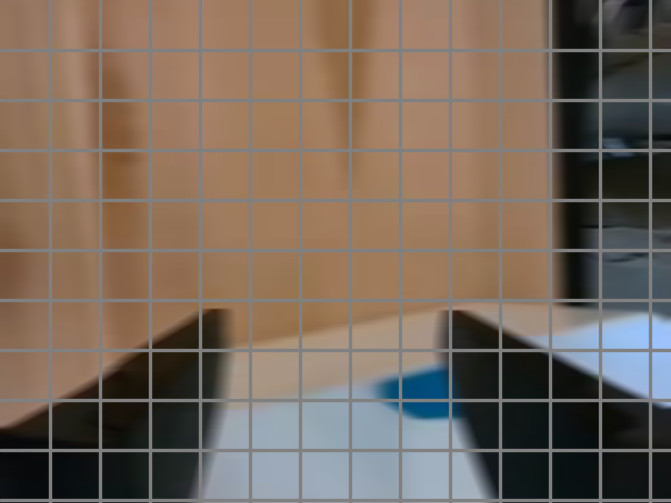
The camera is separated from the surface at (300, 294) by 0.21 m.
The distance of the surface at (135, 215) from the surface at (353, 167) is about 0.09 m.
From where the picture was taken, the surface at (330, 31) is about 0.21 m away.
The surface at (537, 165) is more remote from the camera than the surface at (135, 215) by 0.08 m.
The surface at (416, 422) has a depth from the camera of 0.24 m.
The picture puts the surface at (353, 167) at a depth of 0.22 m.
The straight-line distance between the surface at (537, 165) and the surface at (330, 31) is 0.13 m.
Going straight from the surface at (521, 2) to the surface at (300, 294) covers 0.18 m.
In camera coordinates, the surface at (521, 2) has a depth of 0.25 m.
